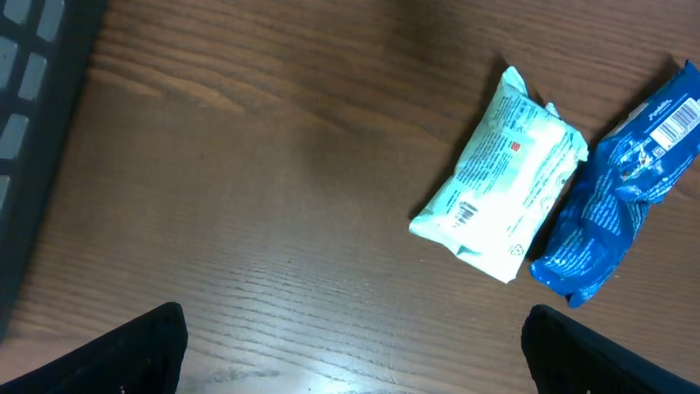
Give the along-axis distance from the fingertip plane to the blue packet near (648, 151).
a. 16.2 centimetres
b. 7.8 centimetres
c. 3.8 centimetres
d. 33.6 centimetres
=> a
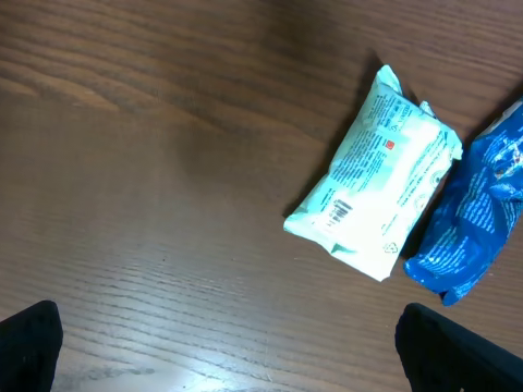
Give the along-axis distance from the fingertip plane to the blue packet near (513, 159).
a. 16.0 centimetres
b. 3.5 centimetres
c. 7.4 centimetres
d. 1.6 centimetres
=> a
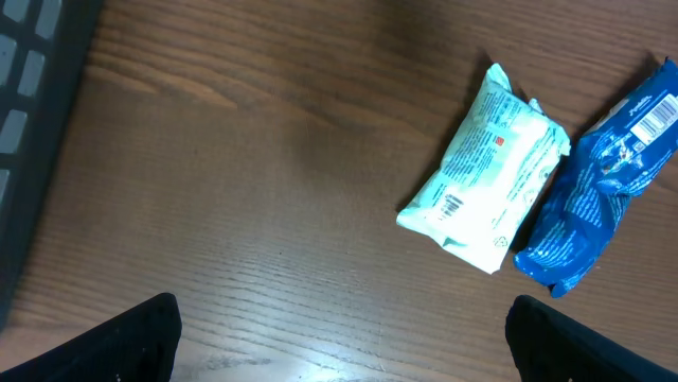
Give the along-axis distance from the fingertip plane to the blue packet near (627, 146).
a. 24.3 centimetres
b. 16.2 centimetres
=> b
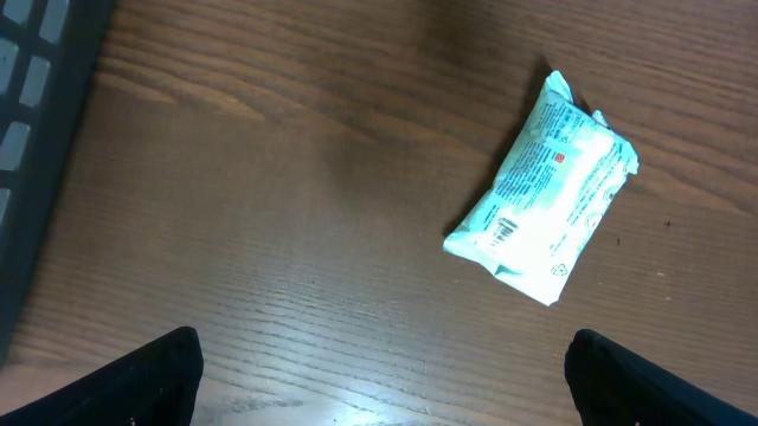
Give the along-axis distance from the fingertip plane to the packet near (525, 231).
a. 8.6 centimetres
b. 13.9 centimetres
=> b
